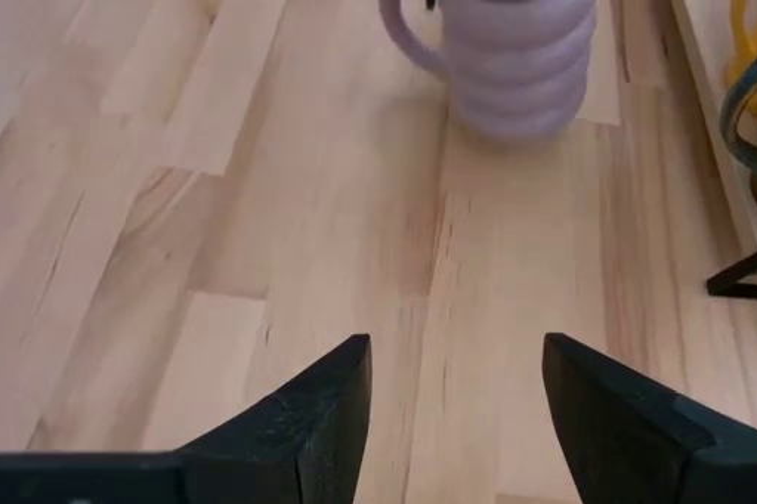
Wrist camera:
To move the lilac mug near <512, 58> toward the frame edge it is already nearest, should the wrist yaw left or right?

Left.

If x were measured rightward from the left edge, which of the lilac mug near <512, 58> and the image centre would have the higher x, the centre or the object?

The object.

